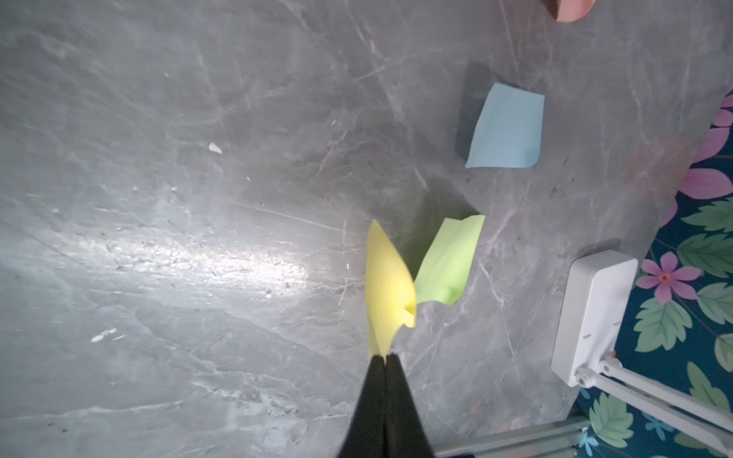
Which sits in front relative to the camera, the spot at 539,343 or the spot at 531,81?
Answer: The spot at 531,81.
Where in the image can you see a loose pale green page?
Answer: 450,261
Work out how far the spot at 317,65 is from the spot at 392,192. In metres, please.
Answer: 0.081 m.
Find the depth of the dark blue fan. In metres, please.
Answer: Not in view.
